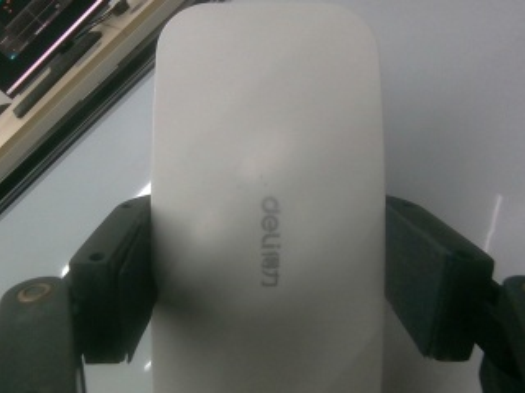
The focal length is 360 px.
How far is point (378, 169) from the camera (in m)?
0.092
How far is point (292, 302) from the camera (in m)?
0.090
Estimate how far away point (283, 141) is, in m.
0.092
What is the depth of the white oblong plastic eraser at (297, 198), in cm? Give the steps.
Real size ≈ 6.0 cm
Opposite edges: (151, 198), (383, 198)
Apparent size = 383 - 151 = 232 px
Distance from the camera = focal length × real size / apparent size = 360 × 6.0 / 232 = 9.3 cm
